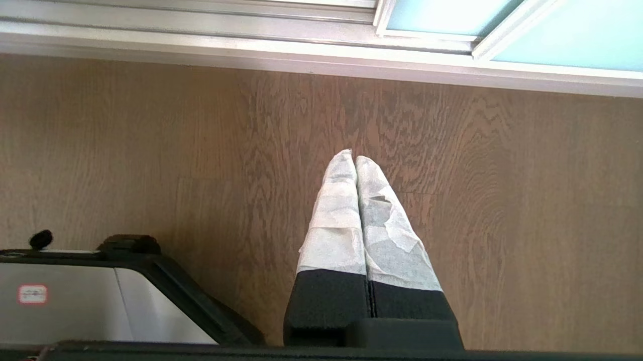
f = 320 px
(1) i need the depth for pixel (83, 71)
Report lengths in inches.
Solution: 25.4
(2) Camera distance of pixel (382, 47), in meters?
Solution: 0.583
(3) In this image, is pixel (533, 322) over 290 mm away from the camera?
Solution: yep
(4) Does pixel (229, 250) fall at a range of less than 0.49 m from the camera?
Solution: nope
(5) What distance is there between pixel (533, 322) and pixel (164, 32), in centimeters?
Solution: 93.6
